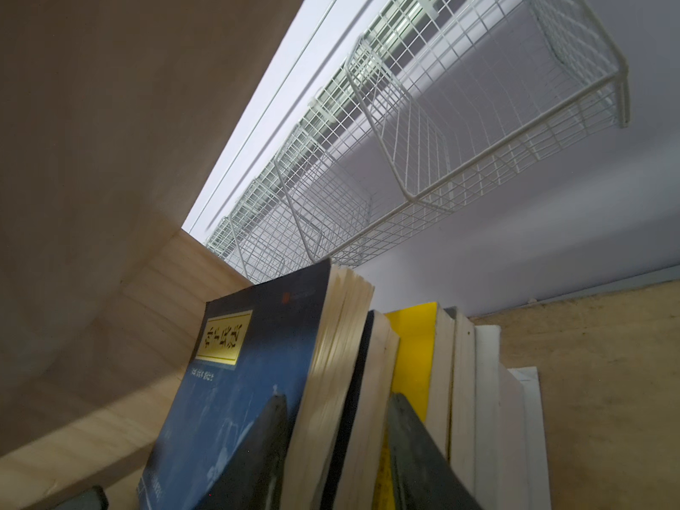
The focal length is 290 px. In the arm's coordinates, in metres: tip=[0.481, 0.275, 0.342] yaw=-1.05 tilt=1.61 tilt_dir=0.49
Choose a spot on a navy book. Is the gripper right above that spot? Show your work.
Navy book: pixel (252, 356)
Spot straight below the gripper: (330, 409)
Gap right in the image ≈ -0.045 m
Gap up in the image ≈ 0.048 m
Image right, in the arm's axes = (cos(yaw), sin(yaw)) = (cos(-1.05), sin(-1.05)) = (0.498, -0.867)
Image up, in the arm's axes = (-sin(yaw), cos(yaw)) = (0.867, 0.498)
Move = gap right × image right + gap up × image up = -0.045 × (0.498, -0.867) + 0.048 × (0.867, 0.498) = (0.019, 0.063) m
New position = tip + move = (0.481, 0.275) + (0.019, 0.063) = (0.500, 0.338) m
Distance to move = √(0.019² + 0.063²) = 0.066 m
Lined up (within 0.02 m)? 0.066 ≥ 0.02, so no
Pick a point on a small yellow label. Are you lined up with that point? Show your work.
Small yellow label: pixel (224, 333)
Spot straight below the gripper: (330, 409)
Gap right in the image ≈ -0.089 m
Gap up in the image ≈ 0.096 m
Image right, in the arm's axes = (cos(yaw), sin(yaw)) = (cos(-1.05), sin(-1.05)) = (0.498, -0.867)
Image up, in the arm's axes = (-sin(yaw), cos(yaw)) = (0.867, 0.498)
Move = gap right × image right + gap up × image up = -0.089 × (0.498, -0.867) + 0.096 × (0.867, 0.498) = (0.039, 0.125) m
New position = tip + move = (0.481, 0.275) + (0.039, 0.125) = (0.520, 0.400) m
Distance to move = √(0.039² + 0.125²) = 0.131 m
Lined up (within 0.02 m)? 0.131 ≥ 0.02, so no
